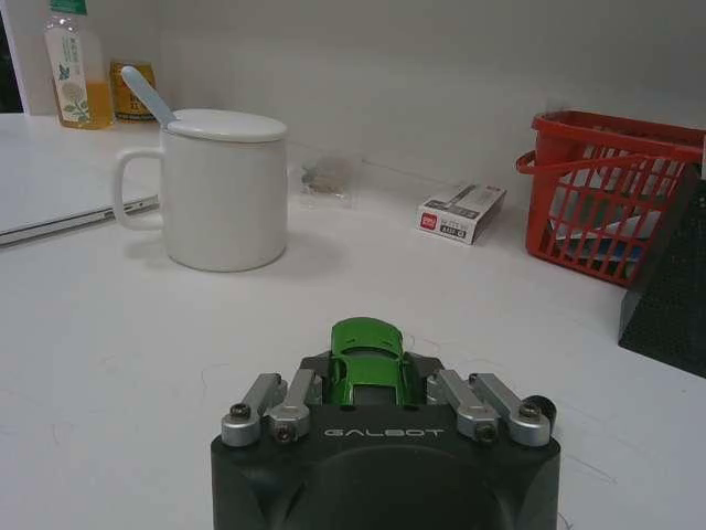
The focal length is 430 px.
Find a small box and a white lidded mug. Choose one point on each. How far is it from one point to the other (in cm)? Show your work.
Small box: pixel (461, 212), depth ≈ 40.8 cm
White lidded mug: pixel (225, 187), depth ≈ 27.5 cm
Gap in the image plane ≈ 18.6 cm
Depth gap = 40.8 − 27.5 = 13.3 cm
Distance = √(gap in the image plane² + depth gap²) = √(18.6² + 13.3²) = 22.9 cm
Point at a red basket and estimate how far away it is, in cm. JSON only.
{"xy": [613, 194], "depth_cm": 32.3}
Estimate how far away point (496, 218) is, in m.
0.478
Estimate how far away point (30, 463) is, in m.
0.160
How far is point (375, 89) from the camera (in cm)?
59.1
